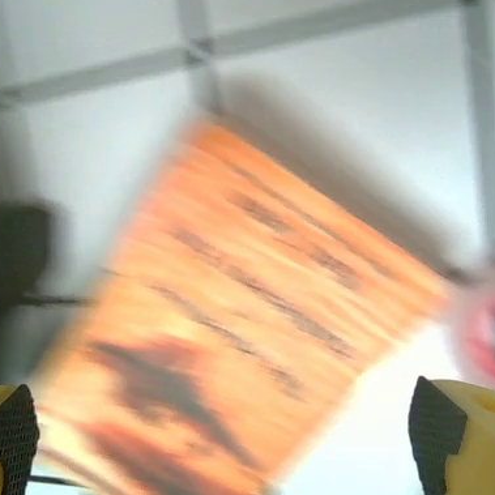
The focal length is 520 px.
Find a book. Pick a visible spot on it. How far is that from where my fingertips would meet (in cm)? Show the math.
Where the fingertips would meet: at (221, 410), depth: about 9.3 cm
Book: at (237, 319), depth: about 19.7 cm
Ahead = object depth - fingertip depth = 19.7 - 9.3 = 10.4 cm
Right of the fingertips: about 0.8 cm
Down from the fingertips: about 0.4 cm
Distance = sqrt(ahead^2 + right^2 + down^2) = sqrt(10.4^2 + 0.8^2 + 0.4^2) = 10.4 cm
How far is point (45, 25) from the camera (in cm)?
22.6
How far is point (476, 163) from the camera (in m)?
0.179
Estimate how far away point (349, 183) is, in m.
0.194
